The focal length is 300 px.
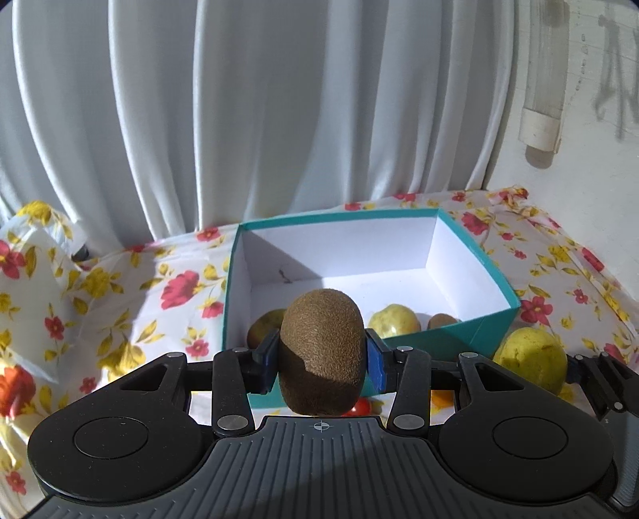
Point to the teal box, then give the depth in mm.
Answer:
(495, 276), 291 mm

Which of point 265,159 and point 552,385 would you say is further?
point 265,159

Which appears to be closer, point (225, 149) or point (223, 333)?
point (223, 333)

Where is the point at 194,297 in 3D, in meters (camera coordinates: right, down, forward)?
(-0.187, 0.051, 0.420)

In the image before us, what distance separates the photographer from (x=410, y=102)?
50.7 cm

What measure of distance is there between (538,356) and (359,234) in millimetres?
299

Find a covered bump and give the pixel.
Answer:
(28, 280)

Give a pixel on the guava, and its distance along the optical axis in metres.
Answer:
(531, 359), 0.141 metres

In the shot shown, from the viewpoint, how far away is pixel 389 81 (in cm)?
47.7

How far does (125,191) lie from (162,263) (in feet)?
0.508

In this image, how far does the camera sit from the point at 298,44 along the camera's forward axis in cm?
39.9

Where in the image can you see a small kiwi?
[441, 320]

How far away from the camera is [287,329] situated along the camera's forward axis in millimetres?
124

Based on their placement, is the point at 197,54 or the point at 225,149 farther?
the point at 225,149

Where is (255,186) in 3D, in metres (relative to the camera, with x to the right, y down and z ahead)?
(-0.117, -0.141, 0.529)

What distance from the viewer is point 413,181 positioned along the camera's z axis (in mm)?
647

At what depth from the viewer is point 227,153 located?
465 millimetres

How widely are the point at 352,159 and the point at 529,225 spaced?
44.4cm

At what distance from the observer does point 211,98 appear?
0.386 metres

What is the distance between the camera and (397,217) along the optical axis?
0.404m

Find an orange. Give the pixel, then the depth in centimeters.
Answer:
[441,397], 25.7 centimeters

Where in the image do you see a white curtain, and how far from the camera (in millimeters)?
(280, 120), 474 millimeters

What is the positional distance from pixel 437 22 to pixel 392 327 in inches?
22.12
